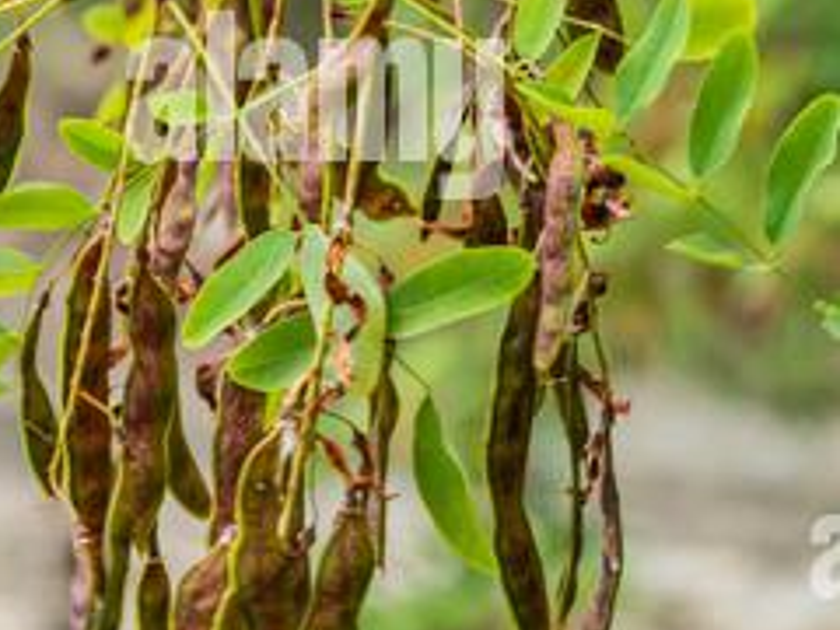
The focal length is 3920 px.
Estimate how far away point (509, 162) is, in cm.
78.8
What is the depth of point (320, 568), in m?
0.744
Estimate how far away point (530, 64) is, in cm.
78.0
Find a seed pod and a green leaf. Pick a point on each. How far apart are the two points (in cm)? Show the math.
Seed pod: at (516, 516), depth ≈ 77.6 cm
Green leaf: at (449, 491), depth ≈ 79.2 cm
Difference across the image ≈ 1.3 cm
Depth difference = 79.2 - 77.6 = 1.6 cm
Distance = √(difference across the image² + depth difference²) = √(1.3² + 1.6²) = 2.1 cm
